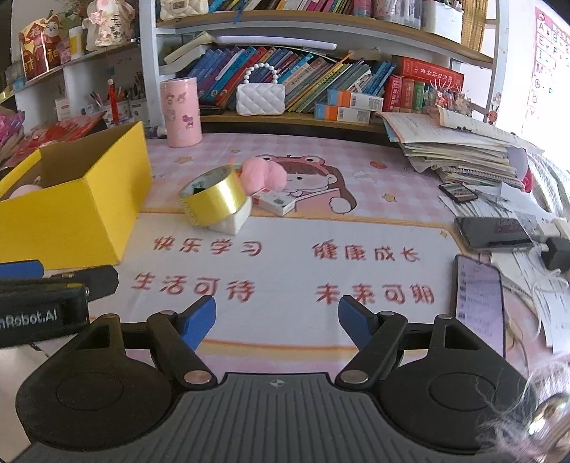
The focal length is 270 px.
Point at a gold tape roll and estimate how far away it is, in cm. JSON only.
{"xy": [212, 196], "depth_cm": 30.0}
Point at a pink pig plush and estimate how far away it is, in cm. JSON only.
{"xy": [260, 174], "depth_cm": 38.4}
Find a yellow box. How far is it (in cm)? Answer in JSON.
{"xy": [96, 180], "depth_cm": 23.3}
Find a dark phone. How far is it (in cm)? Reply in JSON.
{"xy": [477, 302], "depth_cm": 22.9}
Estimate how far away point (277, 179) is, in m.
0.40
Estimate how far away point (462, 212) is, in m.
0.39
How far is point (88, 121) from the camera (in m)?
0.64
